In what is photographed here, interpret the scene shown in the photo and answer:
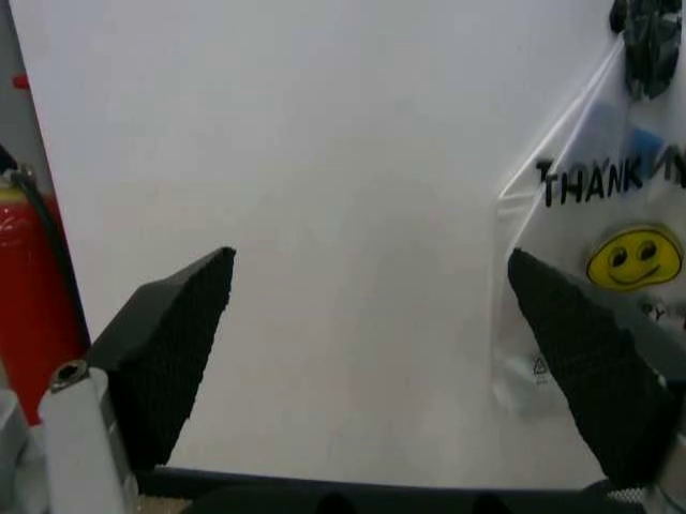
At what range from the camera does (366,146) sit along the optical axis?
45.3 centimetres

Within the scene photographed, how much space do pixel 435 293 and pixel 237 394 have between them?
13.33 inches

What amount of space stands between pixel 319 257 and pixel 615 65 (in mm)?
386

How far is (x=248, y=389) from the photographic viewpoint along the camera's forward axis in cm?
56.5

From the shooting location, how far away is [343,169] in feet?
1.520

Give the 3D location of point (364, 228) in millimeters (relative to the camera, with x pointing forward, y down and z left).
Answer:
(479, -34, -33)

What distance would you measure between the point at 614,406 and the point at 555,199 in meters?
0.392

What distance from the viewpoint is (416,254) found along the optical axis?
47.9 cm

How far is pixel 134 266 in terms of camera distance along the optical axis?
1.757ft

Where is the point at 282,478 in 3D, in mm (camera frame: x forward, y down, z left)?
(599, 279, 101)

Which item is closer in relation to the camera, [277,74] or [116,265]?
[277,74]

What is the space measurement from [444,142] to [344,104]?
132 millimetres

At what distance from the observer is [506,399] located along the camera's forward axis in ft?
1.647

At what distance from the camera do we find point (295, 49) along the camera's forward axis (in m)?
0.434

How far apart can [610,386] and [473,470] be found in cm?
54.0

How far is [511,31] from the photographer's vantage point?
40.2 centimetres

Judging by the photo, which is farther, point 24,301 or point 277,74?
point 24,301

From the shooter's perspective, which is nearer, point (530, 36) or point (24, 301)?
point (530, 36)

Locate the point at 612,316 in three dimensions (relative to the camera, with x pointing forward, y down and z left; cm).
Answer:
(8.3, 1.0, -6.5)

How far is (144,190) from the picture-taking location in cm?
50.4

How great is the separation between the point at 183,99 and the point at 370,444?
1.558 ft
